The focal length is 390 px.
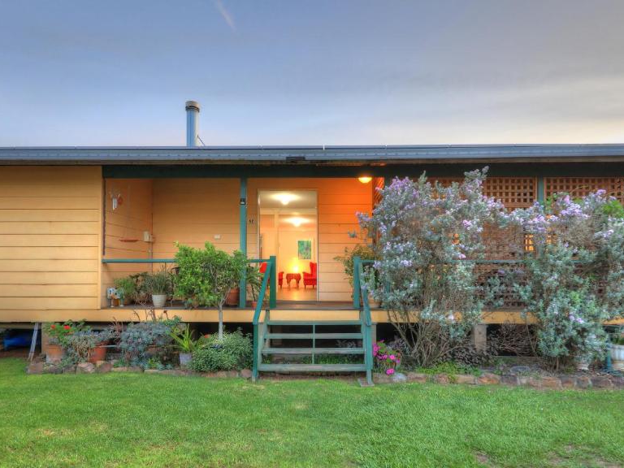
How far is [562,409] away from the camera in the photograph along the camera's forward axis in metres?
3.60

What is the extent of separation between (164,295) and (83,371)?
1.44 meters

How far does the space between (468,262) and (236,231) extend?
4.97 meters

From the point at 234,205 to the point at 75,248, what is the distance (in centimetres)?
308

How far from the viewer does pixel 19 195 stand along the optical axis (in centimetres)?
607

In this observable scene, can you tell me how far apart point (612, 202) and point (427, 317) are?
2.77 m

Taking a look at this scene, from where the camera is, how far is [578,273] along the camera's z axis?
480 centimetres

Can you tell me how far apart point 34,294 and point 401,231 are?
5.49 meters

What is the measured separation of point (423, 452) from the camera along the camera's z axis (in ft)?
9.03

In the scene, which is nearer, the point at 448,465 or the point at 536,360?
the point at 448,465

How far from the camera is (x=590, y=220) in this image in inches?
181

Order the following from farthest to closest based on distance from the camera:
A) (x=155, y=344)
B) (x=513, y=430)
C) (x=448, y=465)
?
(x=155, y=344)
(x=513, y=430)
(x=448, y=465)

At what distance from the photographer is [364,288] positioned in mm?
5125

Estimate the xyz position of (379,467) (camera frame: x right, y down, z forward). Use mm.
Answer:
(448, 1536, 2566)

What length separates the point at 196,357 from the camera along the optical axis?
4.94 m

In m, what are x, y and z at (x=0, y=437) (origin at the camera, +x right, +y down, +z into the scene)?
(-2.41, 1.57, 3.09)

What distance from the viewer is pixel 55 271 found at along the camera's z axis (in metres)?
6.00

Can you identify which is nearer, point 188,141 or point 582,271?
point 582,271

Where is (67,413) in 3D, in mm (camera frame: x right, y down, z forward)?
(-2215, 1627, 3616)

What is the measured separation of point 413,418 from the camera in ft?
11.1

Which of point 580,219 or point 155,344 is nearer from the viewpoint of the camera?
point 580,219

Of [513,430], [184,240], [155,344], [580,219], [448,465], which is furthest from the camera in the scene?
[184,240]

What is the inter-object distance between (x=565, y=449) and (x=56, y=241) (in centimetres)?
672
